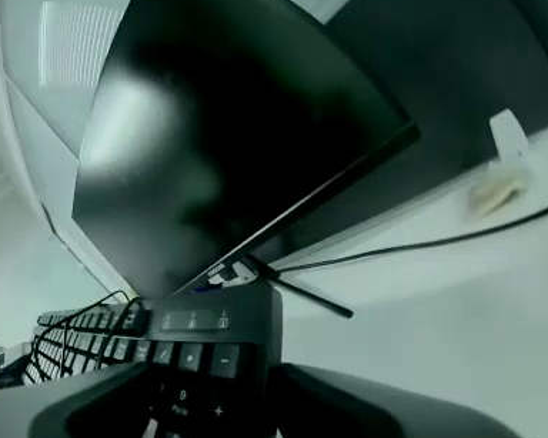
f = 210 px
Query: From where this photo was taken, how far away is the spot near (187, 437)? Answer in a sentence.
Result: In camera coordinates, the spot near (187, 437) has a depth of 6.2 centimeters.
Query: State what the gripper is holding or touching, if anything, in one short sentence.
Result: The gripper is at the end of a black keyboard, but it isn't clear whether it is touching or holding it.
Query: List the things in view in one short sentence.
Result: In view are a black monitor on a stand, a black keyboard, some black cables, a white desk, a small white and beige object, and the dark gripper fingers.
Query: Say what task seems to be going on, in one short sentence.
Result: The gripper seems to be reaching for or handling a keyboard on a desk, though the exact task isn't clear.
